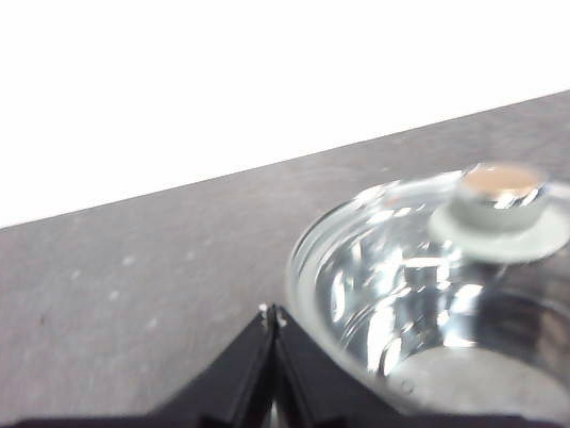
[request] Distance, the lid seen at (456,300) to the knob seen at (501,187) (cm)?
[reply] About 16.0 cm.
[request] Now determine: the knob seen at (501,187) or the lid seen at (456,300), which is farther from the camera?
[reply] The lid is more distant.
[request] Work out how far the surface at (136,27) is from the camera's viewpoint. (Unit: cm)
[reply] Roughly 66.9 cm from the viewpoint.
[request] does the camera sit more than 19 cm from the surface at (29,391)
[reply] Yes.
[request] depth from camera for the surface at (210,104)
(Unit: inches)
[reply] Depth: 29.5 in.
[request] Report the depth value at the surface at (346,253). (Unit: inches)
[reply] Looks like 13.4 in.
